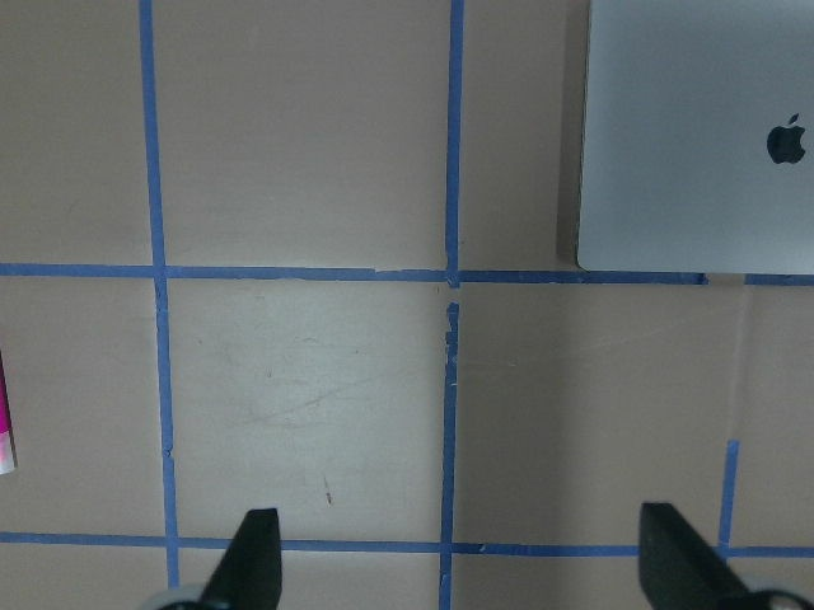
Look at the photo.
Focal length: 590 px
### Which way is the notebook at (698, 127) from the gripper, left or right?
Right, as far as I can tell.

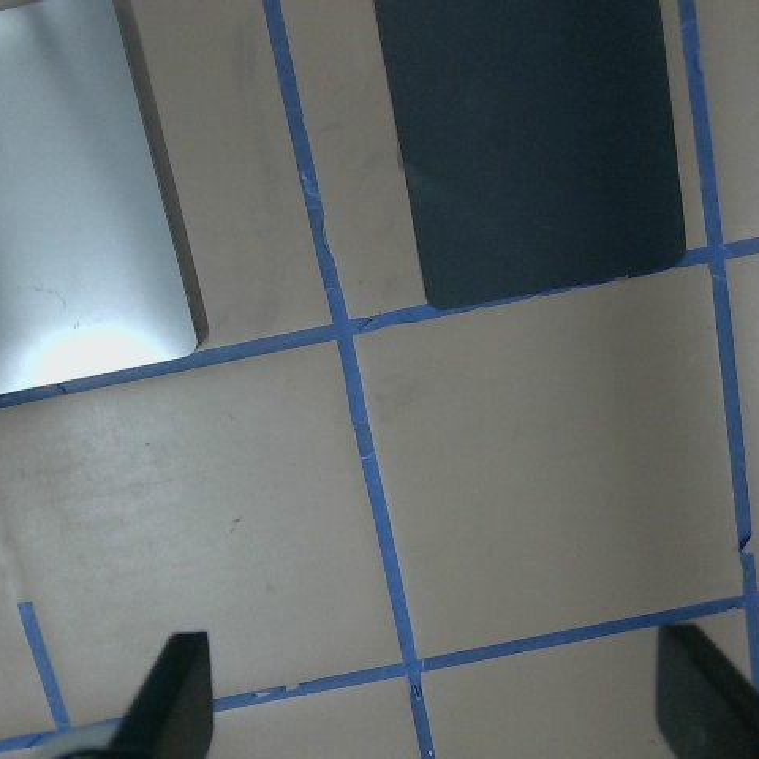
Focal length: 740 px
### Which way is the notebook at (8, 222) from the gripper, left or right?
Left, as far as I can tell.

